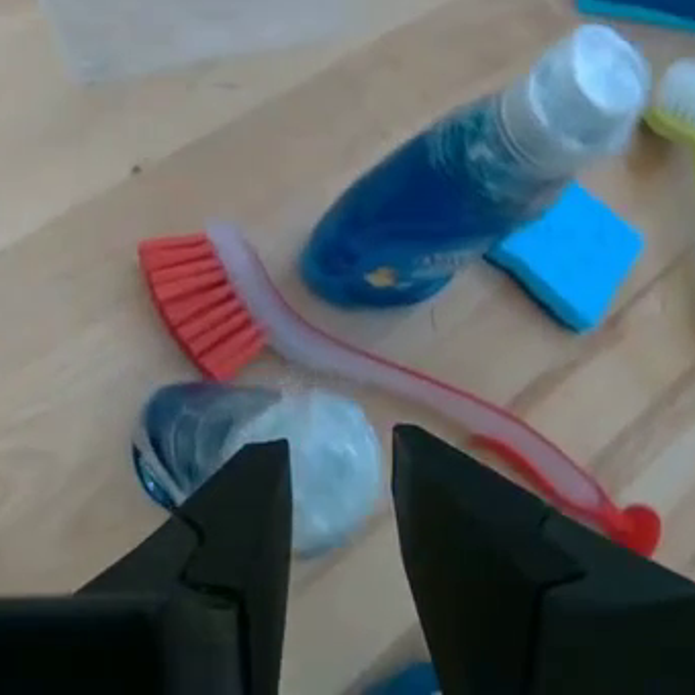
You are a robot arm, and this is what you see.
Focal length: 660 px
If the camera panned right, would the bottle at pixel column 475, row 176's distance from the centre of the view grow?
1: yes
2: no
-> 2
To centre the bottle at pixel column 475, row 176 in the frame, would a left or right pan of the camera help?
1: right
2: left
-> 1
